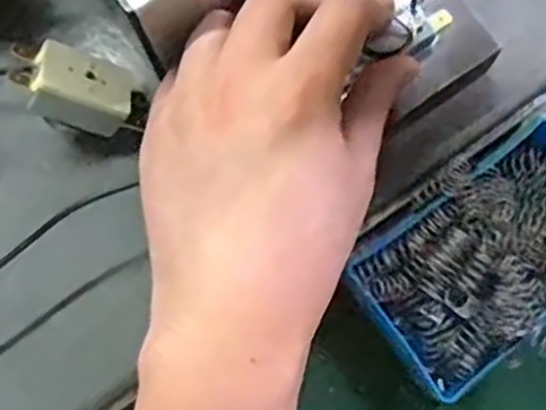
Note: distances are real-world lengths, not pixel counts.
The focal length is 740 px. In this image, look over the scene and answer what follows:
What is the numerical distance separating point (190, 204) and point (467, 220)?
0.13 meters

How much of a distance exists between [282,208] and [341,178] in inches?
1.02

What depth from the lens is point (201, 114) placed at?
24.8 cm

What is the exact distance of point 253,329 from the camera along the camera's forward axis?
0.768 ft

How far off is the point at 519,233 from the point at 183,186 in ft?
0.48

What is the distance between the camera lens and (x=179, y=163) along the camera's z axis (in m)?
0.25

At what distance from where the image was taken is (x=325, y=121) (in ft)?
0.79

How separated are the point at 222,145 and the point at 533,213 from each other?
0.483 feet

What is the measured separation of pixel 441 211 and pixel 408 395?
8.4 cm

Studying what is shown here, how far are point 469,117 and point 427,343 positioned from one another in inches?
3.89

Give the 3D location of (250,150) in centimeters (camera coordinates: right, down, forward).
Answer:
(-0.7, -1.7, 23.5)

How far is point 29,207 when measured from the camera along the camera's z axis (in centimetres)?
31.8

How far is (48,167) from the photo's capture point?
12.68 inches

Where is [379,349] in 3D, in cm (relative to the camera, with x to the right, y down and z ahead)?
(4.7, 6.3, 33.2)

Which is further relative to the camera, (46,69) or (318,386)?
(318,386)

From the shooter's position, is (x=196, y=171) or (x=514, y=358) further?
(x=514, y=358)

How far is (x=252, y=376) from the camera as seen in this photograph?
0.23 m

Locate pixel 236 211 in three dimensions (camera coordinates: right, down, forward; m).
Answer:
(-0.011, 0.002, 0.233)

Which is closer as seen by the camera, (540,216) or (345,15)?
(345,15)

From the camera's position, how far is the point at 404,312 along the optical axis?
31.5 cm

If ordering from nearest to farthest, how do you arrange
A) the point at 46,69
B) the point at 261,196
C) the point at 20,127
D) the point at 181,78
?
the point at 261,196 → the point at 181,78 → the point at 46,69 → the point at 20,127

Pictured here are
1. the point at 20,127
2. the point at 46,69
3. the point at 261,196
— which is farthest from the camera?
the point at 20,127

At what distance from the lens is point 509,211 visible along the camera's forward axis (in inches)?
12.27
